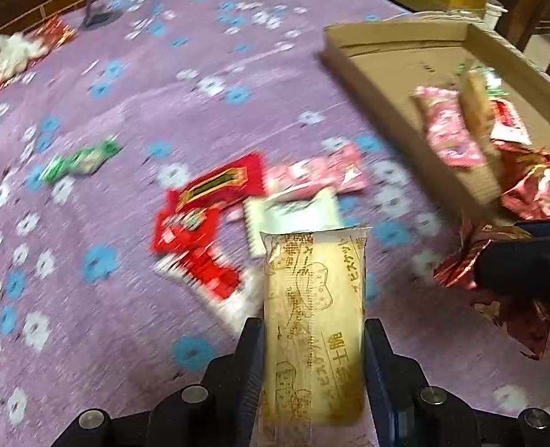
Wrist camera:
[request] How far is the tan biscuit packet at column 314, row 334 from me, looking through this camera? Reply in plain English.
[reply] From the viewpoint of this photo, the tan biscuit packet at column 314, row 334 is 11.3 centimetres away.
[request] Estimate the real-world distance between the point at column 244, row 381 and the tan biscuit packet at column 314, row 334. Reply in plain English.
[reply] The distance of the point at column 244, row 381 from the tan biscuit packet at column 314, row 334 is about 3.5 centimetres.
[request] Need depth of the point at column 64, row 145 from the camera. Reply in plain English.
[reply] The estimated depth of the point at column 64, row 145 from the camera is 27.2 centimetres.
